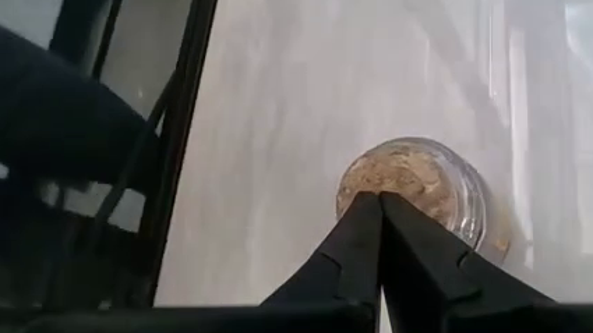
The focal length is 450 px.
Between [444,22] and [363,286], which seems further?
[444,22]

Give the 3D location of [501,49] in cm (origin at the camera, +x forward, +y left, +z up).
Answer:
(15.4, -7.4, 4.2)

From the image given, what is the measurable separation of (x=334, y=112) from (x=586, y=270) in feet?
0.348

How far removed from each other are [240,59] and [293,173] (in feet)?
0.226

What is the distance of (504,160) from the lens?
0.480 ft

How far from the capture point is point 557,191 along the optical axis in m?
0.136

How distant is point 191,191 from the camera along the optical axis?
8.67 inches

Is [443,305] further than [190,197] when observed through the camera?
No

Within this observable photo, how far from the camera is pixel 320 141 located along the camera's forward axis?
0.615ft

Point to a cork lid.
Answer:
[423, 179]

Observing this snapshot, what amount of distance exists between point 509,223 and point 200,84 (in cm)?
16.3

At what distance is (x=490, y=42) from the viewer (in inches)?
6.19

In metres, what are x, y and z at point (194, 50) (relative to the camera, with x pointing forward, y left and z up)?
(0.244, 0.054, 0.062)

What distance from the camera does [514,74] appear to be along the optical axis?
0.493ft

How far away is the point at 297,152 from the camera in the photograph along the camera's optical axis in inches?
7.57

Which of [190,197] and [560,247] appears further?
[190,197]

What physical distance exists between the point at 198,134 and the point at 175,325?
195 mm

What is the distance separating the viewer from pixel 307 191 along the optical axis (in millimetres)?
186
